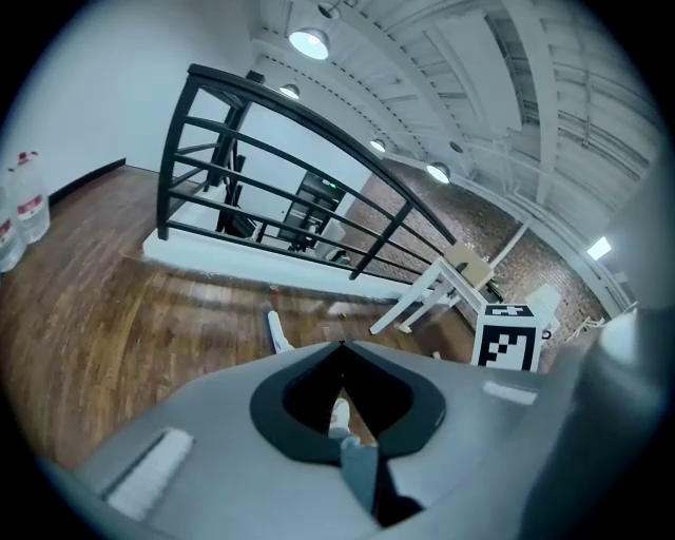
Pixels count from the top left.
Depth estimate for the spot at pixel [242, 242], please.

85.3 centimeters

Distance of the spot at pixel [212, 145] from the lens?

86.7 centimeters

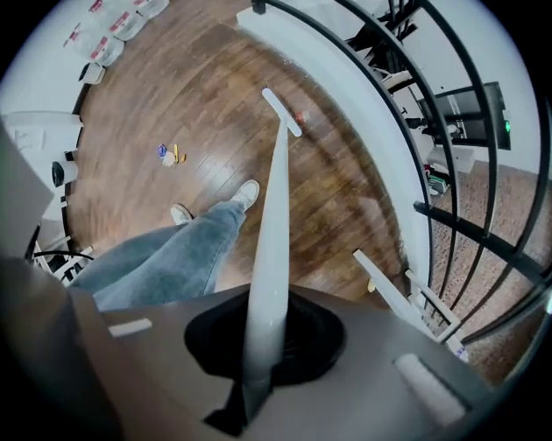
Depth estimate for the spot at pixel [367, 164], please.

62.0 centimeters

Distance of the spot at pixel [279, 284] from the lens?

8.5 centimeters

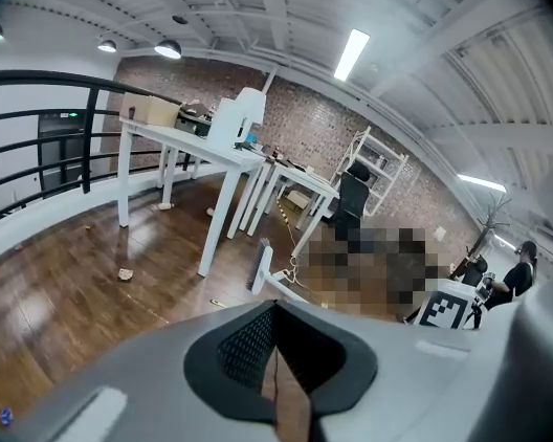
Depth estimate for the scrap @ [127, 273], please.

65.7 centimeters

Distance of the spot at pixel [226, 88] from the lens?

297.4 centimeters

